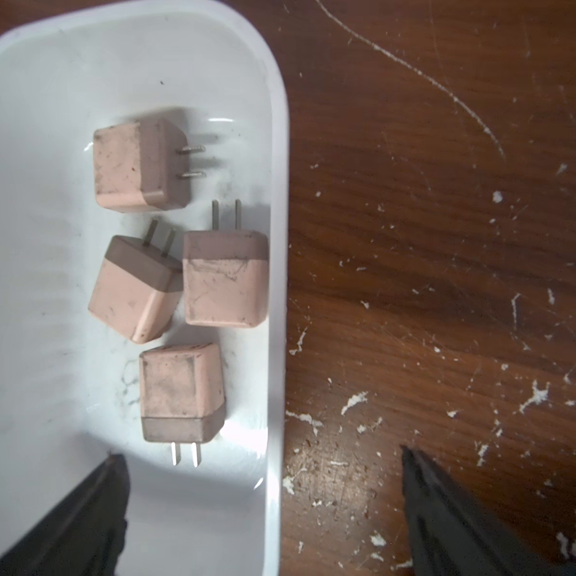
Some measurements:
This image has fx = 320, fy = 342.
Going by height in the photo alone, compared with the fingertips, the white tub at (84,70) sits higher.
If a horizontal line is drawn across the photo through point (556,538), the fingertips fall above it.
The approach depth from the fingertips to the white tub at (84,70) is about 129 mm.
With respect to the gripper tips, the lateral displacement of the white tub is 88 mm to the left.
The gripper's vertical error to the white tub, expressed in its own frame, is 107 mm up.
